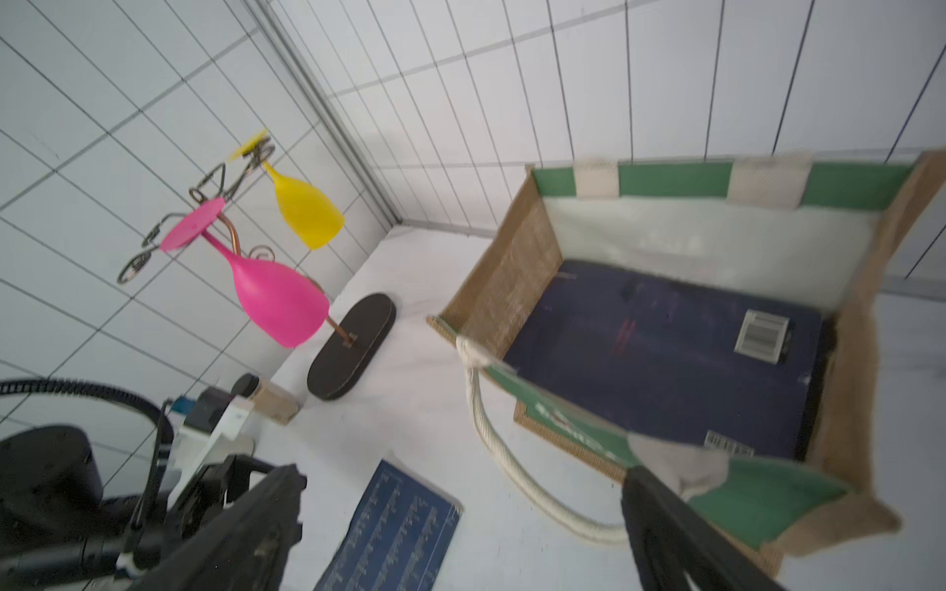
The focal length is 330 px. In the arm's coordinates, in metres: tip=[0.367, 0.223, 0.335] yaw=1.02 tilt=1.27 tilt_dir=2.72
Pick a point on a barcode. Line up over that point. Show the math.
Barcode: at (763, 331)
Where the gripper would land: (569, 576)
Offset right in the picture ≈ 0.181 m
Offset up in the picture ≈ 0.136 m
Picture right, in the arm's axes = (cos(yaw), sin(yaw)) = (cos(1.02), sin(1.02)) = (0.523, 0.852)
Picture up, in the arm's axes = (-sin(yaw), cos(yaw)) = (-0.852, 0.523)
Move = offset right · picture right + offset up · picture up = 0.181 · (0.523, 0.852) + 0.136 · (-0.852, 0.523) = (-0.021, 0.225) m
Target = tip + move = (0.367, 0.223) + (-0.021, 0.225) = (0.346, 0.448) m
Distance to move = √((-0.021)² + 0.225²) = 0.226 m
Lined up already (within 0.02 m)? 0.226 ≥ 0.02, so no
